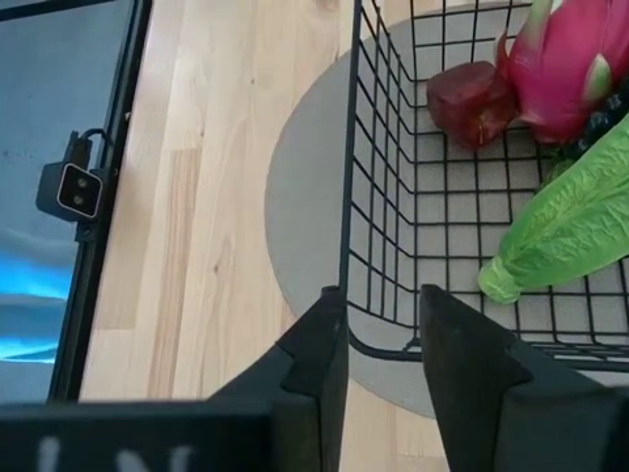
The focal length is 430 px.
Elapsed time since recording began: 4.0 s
Query: What depth would a depth sensor at the camera report for pixel <34, 172>? No need to be exact. Write numbers in words.
Result: Sixty-five inches.
Query: When you look at this picture and think about how far things are from the camera, which would you say is nearer, pixel <157, 80> or pixel <412, 105>?
Result: Pixel <412, 105>.
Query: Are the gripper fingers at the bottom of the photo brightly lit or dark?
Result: The gripper fingers look dark, with little detail showing.
Query: Which is at less depth: the dark red fruit at <472, 102> or pixel <592, 172>?
Result: Pixel <592, 172>.
Query: Estimate how far the dark red fruit at <472, 102> lies from pixel <573, 126> in the physical scene. No need to be exact. Write numbers in words.
Result: Three inches.
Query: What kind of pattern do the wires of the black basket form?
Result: An open grid
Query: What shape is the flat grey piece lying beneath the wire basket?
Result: The flat grey piece appears to be round, like a disc.
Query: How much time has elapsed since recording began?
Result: 4.0 seconds have elapsed since recording began.
